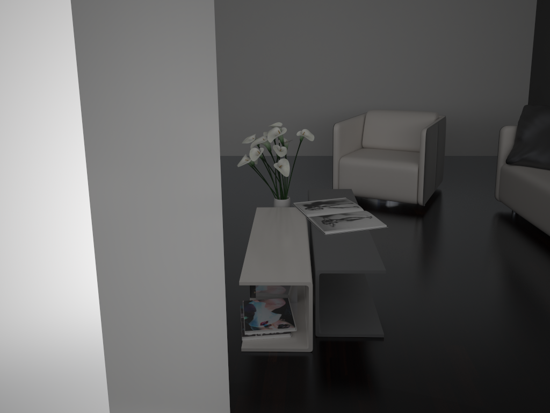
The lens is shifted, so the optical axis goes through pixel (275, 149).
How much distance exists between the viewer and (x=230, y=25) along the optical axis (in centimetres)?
563

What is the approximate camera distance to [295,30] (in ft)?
18.3

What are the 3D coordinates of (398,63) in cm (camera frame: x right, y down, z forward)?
(145, -101, 557)

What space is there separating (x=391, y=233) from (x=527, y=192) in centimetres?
97

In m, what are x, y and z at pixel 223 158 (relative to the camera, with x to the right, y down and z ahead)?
(-0.63, 0.11, 5.80)

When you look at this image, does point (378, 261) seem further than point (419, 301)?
No

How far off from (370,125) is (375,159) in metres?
0.65

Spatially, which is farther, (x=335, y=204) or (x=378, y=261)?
(x=335, y=204)

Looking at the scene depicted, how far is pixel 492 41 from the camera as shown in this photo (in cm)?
544

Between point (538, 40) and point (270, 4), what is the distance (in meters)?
5.34

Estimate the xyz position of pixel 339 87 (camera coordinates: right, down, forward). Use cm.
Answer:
(78, -74, 568)

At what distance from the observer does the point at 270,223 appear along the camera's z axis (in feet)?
8.47

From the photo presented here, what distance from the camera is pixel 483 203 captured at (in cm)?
389

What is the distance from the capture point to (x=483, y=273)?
265 centimetres

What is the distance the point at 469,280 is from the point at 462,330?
52 centimetres

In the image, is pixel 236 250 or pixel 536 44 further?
pixel 536 44

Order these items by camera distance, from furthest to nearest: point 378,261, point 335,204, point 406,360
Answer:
point 335,204
point 378,261
point 406,360

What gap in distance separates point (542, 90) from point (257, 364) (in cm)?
797

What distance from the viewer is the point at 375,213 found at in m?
3.68

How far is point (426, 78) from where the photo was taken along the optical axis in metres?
5.58

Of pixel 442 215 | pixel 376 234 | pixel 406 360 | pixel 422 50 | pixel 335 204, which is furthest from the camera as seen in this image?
pixel 422 50

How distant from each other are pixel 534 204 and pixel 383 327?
166 cm

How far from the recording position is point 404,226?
340 centimetres
